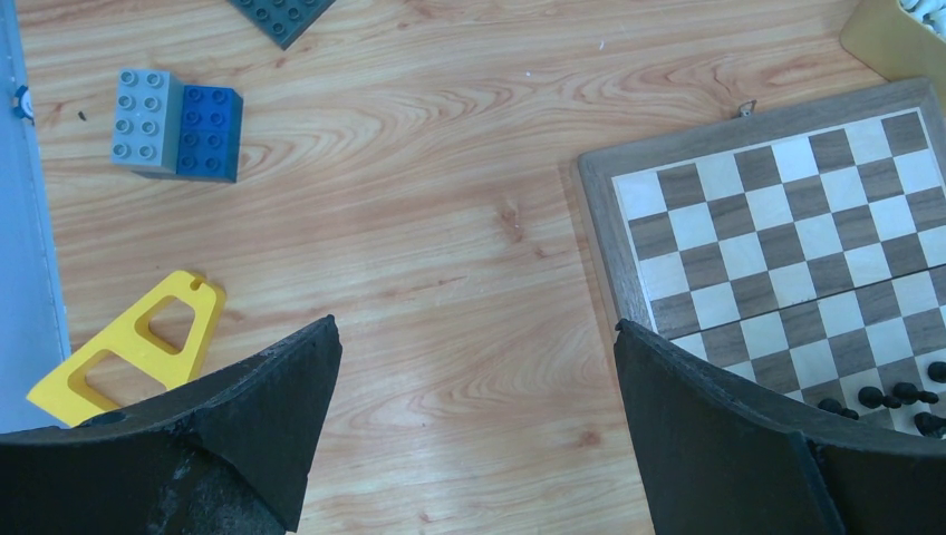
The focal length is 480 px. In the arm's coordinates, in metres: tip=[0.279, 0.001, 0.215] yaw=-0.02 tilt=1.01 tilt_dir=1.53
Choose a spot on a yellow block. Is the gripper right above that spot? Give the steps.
Yellow block: pixel (64, 395)
Going straight down, the gripper lands at: (466, 328)
Offset right in the picture ~ -0.264 m
Offset up in the picture ~ -0.047 m
Picture right, in the arm's axes = (cos(yaw), sin(yaw)) = (cos(-0.02), sin(-0.02)) = (1.000, -0.020)
Picture up, in the arm's axes = (-sin(yaw), cos(yaw)) = (0.020, 1.000)
Move = offset right * picture right + offset up * picture up = -0.264 * (1.000, -0.020) + (-0.047) * (0.020, 1.000) = (-0.265, -0.042) m
Goal = tip + move = (0.279, 0.001) + (-0.265, -0.042) = (0.014, -0.041) m
Distance to move = sqrt((-0.265)**2 + (-0.042)**2) = 0.268 m
Lined up (within 0.02 m)? 0.268 >= 0.02, so no
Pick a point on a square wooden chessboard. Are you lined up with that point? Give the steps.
Square wooden chessboard: pixel (763, 216)
Going straight down, the gripper lands at: (466, 328)
Offset right in the picture ~ 0.215 m
Offset up in the picture ~ 0.083 m
Picture right, in the arm's axes = (cos(yaw), sin(yaw)) = (cos(-0.02), sin(-0.02)) = (1.000, -0.020)
Picture up, in the arm's axes = (-sin(yaw), cos(yaw)) = (0.020, 1.000)
Move = offset right * picture right + offset up * picture up = 0.215 * (1.000, -0.020) + 0.083 * (0.020, 1.000) = (0.217, 0.079) m
Goal = tip + move = (0.279, 0.001) + (0.217, 0.079) = (0.496, 0.080) m
Distance to move = sqrt(0.217**2 + 0.079**2) = 0.231 m
Lined up (within 0.02 m)? 0.231 >= 0.02, so no
